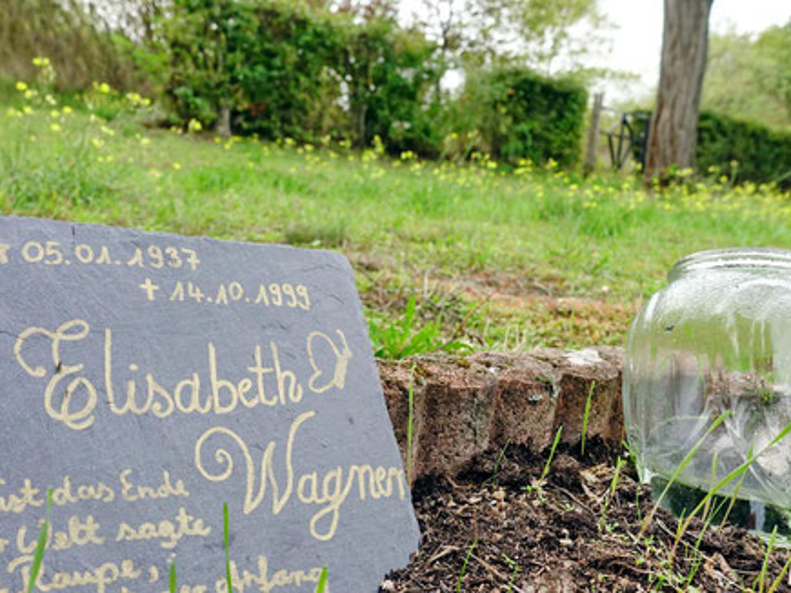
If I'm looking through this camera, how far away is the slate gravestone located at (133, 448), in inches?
16.0 inches
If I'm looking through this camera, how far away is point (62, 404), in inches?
15.6 inches
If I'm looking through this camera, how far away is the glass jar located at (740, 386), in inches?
21.2 inches
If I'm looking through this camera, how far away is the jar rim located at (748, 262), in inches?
20.0 inches
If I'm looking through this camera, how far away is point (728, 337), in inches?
20.7 inches
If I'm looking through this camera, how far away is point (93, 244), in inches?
17.4 inches
